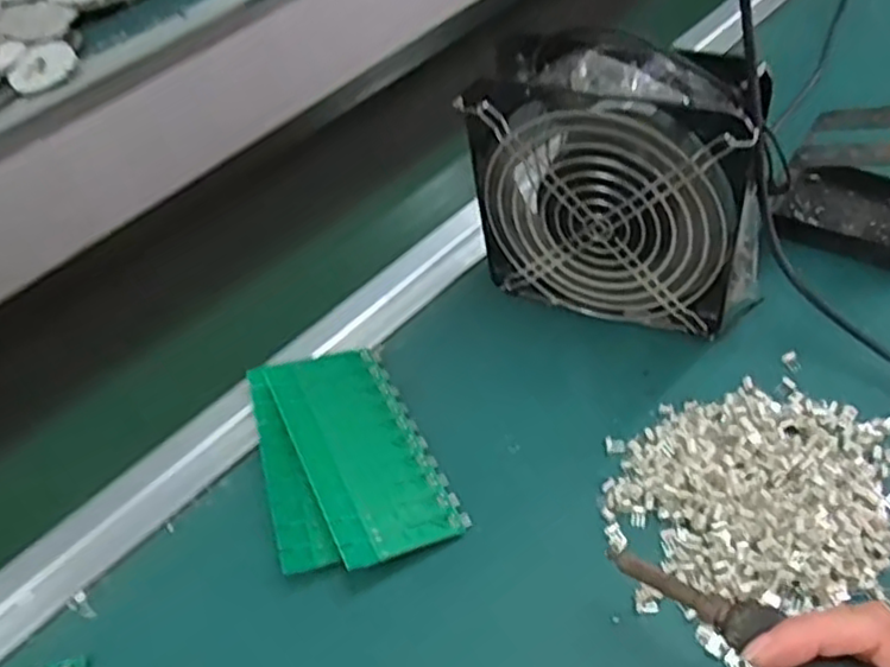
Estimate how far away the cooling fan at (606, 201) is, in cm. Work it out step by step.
Edges: (606, 32), (606, 320)
Actual size ≈ 16.3 cm
Apparent size = 320 - 32 = 288 px
Focal length ≈ 760 px
Depth = focal length * actual size / apparent size = 760 * 16.3 / 288 = 43.0 cm
